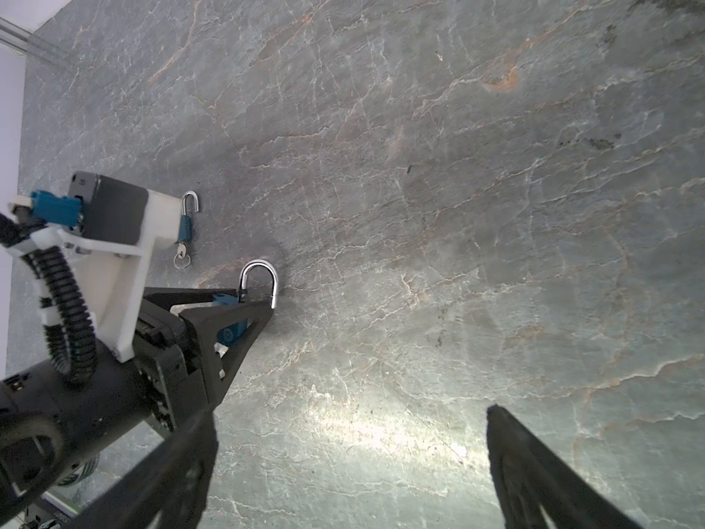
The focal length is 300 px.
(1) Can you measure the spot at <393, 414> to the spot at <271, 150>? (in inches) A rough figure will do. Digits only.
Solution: 9
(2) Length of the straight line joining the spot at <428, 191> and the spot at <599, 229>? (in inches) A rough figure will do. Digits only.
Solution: 4
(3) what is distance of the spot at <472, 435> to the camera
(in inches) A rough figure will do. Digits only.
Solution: 7
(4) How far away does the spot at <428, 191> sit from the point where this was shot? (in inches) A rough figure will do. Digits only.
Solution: 8
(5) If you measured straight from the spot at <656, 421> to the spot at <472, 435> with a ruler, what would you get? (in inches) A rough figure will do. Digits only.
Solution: 4
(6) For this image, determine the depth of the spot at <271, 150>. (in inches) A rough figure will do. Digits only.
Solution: 11
